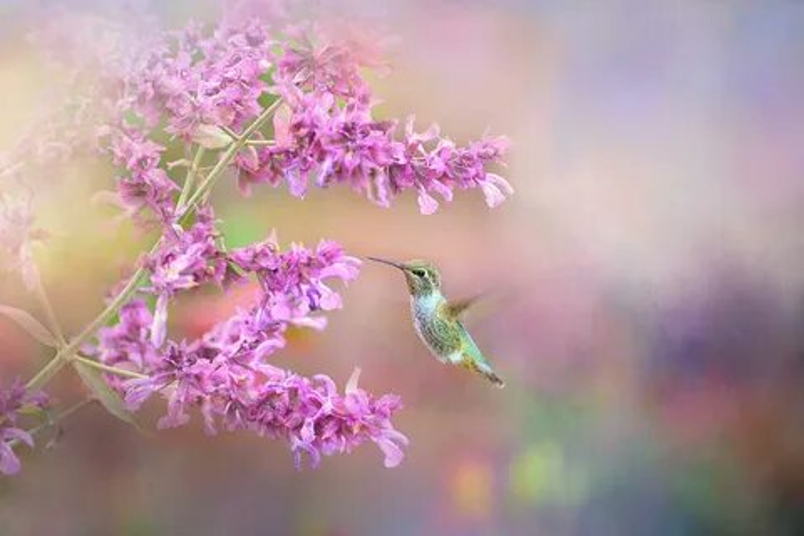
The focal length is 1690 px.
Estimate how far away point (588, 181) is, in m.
1.01
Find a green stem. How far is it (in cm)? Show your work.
Pixel: (139, 272)
Endpoints: (39, 386), (277, 101)
Size in the image = sqrt((277 - 39)**2 + (386 - 101)**2) = 371 px
Physical size ~ 18.0 cm
Distance = focal length * physical size / size in the image = 1690 * 18.0 / 371 = 82.0 cm
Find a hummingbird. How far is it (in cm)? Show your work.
Pixel: (441, 319)
Endpoints: (376, 257), (498, 386)
Size in the image = sqrt((498 - 376)**2 + (386 - 257)**2) = 178 px
Physical size ~ 9.8 cm
Distance = focal length * physical size / size in the image = 1690 * 9.8 / 178 = 93.0 cm
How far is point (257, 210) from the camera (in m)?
0.92
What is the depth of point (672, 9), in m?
1.02
